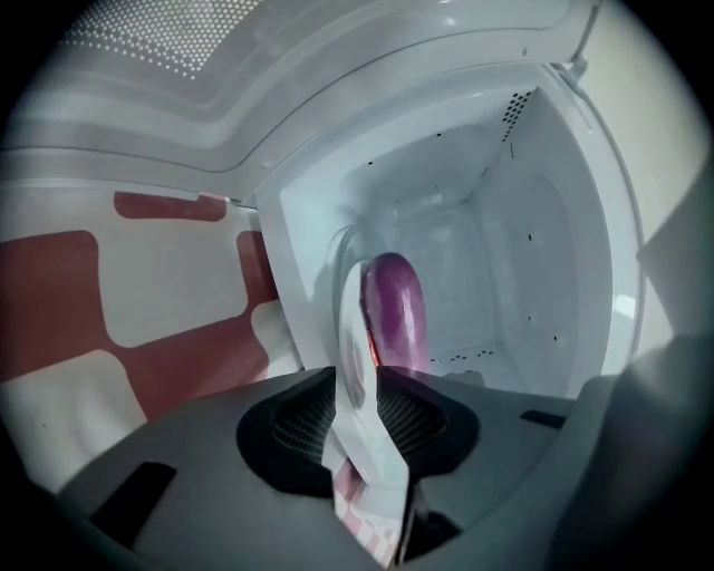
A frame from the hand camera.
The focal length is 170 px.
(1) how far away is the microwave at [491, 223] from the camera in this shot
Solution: 21.1 centimeters.
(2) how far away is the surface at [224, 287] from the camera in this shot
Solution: 9.8 centimeters.
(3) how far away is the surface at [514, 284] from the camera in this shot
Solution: 19.5 centimeters.
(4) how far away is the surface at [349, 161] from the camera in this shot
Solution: 9.4 centimeters.
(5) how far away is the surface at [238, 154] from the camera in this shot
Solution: 6.6 centimeters.
